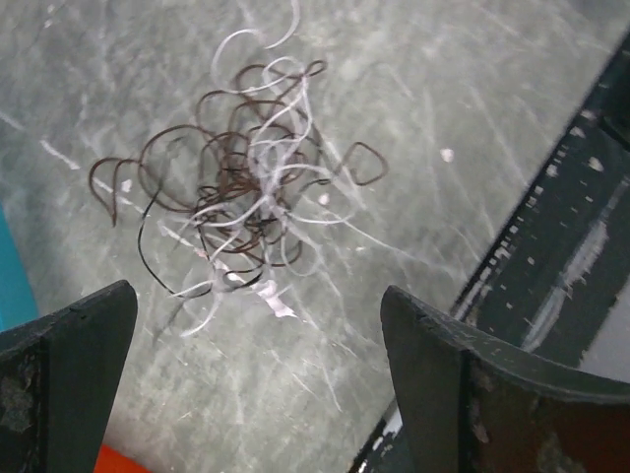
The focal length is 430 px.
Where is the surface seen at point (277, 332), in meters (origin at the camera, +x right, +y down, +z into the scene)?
(-0.029, 0.071, 0.312)

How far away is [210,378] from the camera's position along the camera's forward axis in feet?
0.985

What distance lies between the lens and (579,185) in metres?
0.374

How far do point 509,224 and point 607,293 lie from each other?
0.107 meters

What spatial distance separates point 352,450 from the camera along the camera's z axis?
1.076 ft

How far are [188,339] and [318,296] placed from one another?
3.93 inches

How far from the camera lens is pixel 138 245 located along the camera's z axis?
0.942ft

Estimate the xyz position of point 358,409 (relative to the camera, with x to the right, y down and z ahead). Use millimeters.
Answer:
(33, 133, 329)

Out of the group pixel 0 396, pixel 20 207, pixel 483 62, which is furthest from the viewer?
pixel 483 62

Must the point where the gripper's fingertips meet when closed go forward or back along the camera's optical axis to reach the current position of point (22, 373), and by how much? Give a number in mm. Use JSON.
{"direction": "back", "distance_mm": 72}

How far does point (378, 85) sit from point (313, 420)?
259mm

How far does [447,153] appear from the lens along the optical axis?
0.346 meters

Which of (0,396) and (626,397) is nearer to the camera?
(626,397)

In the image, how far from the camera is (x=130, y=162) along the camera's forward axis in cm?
28.6

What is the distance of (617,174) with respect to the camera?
0.382 m

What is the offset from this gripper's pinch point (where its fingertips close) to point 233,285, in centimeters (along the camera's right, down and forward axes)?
(-3.9, 1.7, 15.6)

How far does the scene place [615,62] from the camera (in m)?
0.383

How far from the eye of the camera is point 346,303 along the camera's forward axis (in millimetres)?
326

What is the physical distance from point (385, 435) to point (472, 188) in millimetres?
205

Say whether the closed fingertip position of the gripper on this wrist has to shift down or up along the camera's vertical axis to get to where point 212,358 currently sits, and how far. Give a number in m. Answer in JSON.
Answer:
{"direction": "down", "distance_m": 0.069}

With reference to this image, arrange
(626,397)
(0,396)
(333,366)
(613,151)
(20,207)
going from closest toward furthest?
(626,397), (0,396), (20,207), (333,366), (613,151)

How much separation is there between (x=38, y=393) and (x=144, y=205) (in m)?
0.222

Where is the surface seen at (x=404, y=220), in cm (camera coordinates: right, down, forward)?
(6.8, -1.2, 33.7)

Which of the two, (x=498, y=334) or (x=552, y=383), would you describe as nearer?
(x=552, y=383)

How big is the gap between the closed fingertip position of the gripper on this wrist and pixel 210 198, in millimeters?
168

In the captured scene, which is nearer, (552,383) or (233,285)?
(552,383)

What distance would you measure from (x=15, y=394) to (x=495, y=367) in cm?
8.9
